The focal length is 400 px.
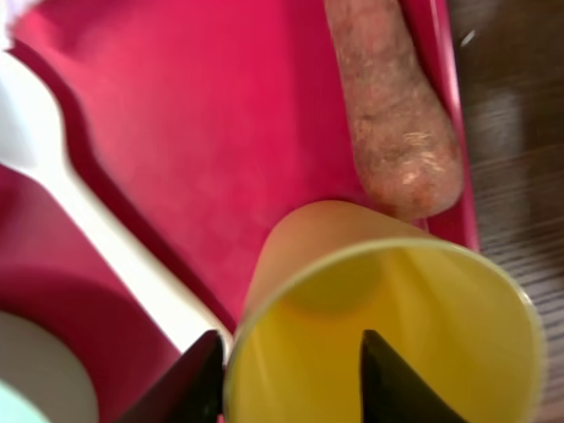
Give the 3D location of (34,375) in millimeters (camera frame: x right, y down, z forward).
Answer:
(-90, 60, 148)

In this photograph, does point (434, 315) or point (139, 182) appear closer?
point (434, 315)

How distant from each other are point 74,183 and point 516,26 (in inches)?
7.27

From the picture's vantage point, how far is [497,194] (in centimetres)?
17.5

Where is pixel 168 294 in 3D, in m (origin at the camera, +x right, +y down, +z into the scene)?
(-0.046, 0.034, 0.162)

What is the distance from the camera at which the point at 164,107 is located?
0.16 metres

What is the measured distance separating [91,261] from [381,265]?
11.9 cm

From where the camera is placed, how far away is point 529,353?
0.09 metres

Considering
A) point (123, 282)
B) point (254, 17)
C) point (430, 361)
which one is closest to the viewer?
point (430, 361)

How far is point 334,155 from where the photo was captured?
164mm

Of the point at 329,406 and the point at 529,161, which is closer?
the point at 329,406

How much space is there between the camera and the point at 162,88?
0.15 metres

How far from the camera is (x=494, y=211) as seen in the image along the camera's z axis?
177 mm

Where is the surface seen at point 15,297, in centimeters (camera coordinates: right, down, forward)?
(-11.3, 3.6, 17.1)

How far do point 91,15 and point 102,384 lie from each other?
0.16 m

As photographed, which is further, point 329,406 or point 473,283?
point 329,406

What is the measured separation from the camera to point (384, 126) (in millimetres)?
130

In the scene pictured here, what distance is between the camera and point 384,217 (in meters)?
0.13

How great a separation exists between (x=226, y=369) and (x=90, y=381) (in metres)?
0.12

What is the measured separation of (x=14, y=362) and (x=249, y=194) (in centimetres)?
10.6

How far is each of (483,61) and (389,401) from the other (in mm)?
148

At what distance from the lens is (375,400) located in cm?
7.6

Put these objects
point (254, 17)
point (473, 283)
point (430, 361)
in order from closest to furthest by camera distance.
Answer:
1. point (473, 283)
2. point (430, 361)
3. point (254, 17)
